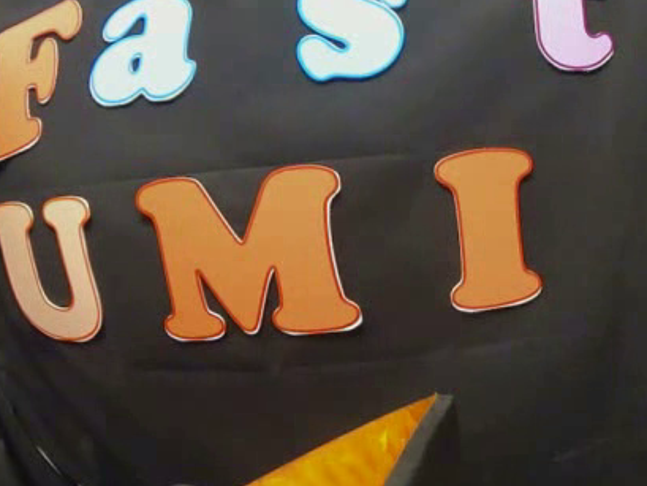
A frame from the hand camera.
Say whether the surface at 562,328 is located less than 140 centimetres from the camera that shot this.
Yep.
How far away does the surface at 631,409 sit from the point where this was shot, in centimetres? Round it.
90 centimetres.
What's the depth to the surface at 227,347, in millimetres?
Its depth is about 946 millimetres.
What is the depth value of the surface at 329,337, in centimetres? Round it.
Maybe 93 centimetres.
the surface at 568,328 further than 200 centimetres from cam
Nope.
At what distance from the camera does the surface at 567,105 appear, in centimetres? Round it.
The depth is 86 centimetres.
